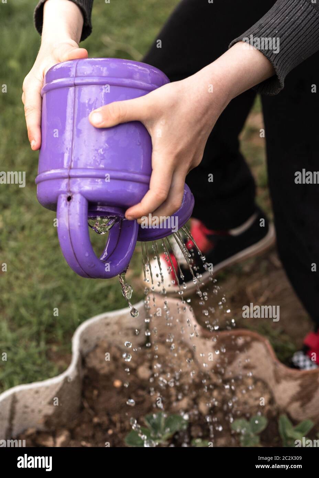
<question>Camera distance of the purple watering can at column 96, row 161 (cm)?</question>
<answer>66.0 centimeters</answer>
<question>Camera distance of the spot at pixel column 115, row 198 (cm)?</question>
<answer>66.5 centimeters</answer>
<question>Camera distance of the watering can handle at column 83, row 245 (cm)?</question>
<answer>65.9 centimeters</answer>
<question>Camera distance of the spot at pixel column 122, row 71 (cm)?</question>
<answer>67.1 centimeters</answer>
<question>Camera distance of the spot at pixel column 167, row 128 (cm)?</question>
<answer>67.3 centimeters</answer>
